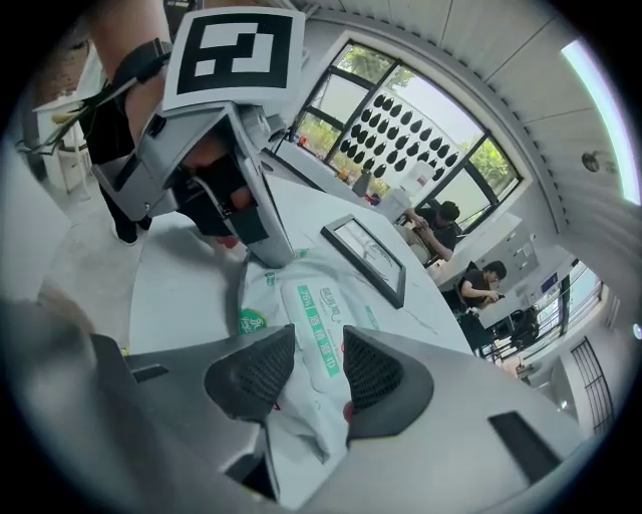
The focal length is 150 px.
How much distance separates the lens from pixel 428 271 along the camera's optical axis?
209.5 cm

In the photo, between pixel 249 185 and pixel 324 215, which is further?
pixel 324 215

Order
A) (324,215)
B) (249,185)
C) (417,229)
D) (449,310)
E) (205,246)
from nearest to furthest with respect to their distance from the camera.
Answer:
(249,185)
(205,246)
(324,215)
(449,310)
(417,229)

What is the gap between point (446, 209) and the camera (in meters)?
1.239

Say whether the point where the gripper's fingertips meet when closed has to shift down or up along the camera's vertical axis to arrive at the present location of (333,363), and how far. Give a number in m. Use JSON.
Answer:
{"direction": "down", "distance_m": 0.038}

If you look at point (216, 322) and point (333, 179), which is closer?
point (216, 322)

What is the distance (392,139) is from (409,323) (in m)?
2.637

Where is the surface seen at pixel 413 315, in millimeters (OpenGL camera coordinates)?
(201, -134, -282)

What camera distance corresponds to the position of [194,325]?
93 millimetres

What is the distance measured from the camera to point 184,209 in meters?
0.103

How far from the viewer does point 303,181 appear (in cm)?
240.5

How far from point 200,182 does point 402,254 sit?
527 mm

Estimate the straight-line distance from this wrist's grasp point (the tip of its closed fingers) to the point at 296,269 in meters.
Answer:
0.060

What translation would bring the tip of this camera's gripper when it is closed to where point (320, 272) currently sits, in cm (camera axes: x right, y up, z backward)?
(0.7, 3.2, -5.8)

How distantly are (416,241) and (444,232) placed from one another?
1.060 feet

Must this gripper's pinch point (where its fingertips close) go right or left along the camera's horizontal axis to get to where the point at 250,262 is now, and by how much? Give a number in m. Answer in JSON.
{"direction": "left", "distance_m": 0.056}

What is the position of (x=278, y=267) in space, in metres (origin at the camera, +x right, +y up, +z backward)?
(-0.039, -0.013, -0.139)

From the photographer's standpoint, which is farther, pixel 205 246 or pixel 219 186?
pixel 205 246

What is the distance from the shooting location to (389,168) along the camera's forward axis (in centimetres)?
209.5

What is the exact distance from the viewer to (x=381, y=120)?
177.9 centimetres

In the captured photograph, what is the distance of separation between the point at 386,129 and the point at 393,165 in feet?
1.896

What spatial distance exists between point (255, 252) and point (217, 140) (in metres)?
0.091

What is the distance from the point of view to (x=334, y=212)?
0.367 metres

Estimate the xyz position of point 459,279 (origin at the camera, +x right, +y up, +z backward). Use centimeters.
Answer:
(162.8, -30.7, -138.5)

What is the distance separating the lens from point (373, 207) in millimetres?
2116

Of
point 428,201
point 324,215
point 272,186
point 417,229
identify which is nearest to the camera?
point 272,186

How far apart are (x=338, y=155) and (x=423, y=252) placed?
2.032 metres
